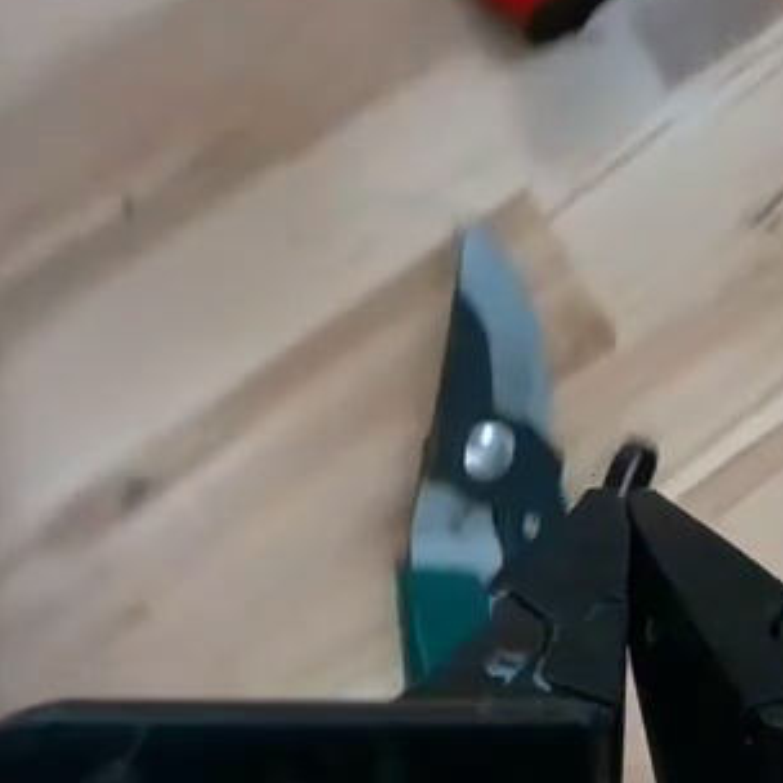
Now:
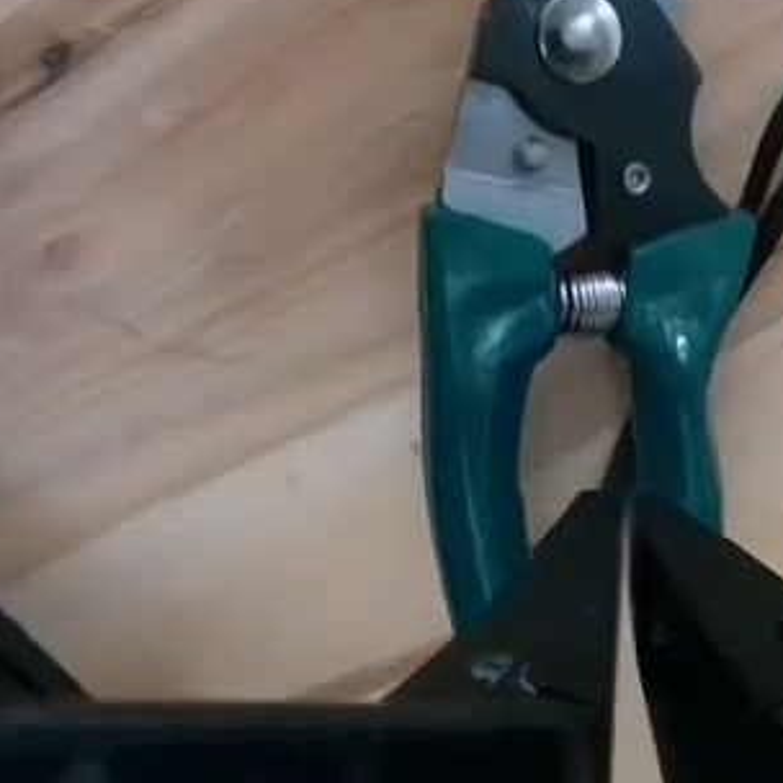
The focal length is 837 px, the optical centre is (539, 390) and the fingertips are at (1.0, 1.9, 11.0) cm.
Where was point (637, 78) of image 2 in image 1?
[525, 465]
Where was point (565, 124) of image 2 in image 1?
[483, 494]
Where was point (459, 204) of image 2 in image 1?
[421, 554]
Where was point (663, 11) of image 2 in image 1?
[535, 428]
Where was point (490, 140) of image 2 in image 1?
[438, 512]
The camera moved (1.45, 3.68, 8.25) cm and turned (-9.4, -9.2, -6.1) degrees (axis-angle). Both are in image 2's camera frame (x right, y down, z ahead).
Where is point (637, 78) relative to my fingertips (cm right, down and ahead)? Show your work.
In image 1: (525, 465)
Lens distortion: small
With the camera's turn undone = (525, 465) rotated by (9.4, 9.2, 6.1) degrees = (660, 333)
Disparity in y = 333 - 78 = 255 px
Pixels from centre = 333 - 390 = -57 px
Depth = (focal length · move down - pixels from centre · move ahead) / disparity = (837 · 3.68 - (-57) · 8.25) / 255 = (3080.16 - (-470.25)) / 255 = 3550.41 / 255 = 13.9 cm
Right of the camera = (x - centre x) · depth / focal length = (637 - 539) · 13.9 / 837 = 1.6 cm
Down from the camera = (y - centre y) · depth / focal length = (78 - 390) · 13.9 / 837 = -5.2 cm
From the fingertips = (right, down, depth) - fingertips = (1.6, -5.2, 13.9) - (1.0, 1.9, 11.0) = (0.6, -7.1, 2.9) cm
Between the fingers? no
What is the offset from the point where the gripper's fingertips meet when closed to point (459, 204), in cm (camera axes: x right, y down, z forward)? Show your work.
In image 1: (421, 554)
Lens distortion: small
With the camera's turn undone = (421, 554) rotated by (9.4, 9.2, 6.1) degrees = (548, 408)
Disparity in y = 408 - 204 = 204 px
Pixels from centre = 408 - 390 = 18 px
Depth = (focal length · move down - pixels from centre · move ahead) / disparity = (837 · 3.68 - 18 · 8.25) / 204 = (3080.16 - 148.5) / 204 = 2931.66 / 204 = 14.4 cm
Right of the camera = (x - centre x) · depth / focal length = (459 - 539) · 14.4 / 837 = -1.4 cm
Down from the camera = (y - centre y) · depth / focal length = (204 - 390) · 14.4 / 837 = -3.2 cm
From the fingertips = (right, down, depth) - fingertips = (-1.4, -3.2, 14.4) - (1.0, 1.9, 11.0) = (-2.4, -5.1, 3.4) cm
Between the fingers? no
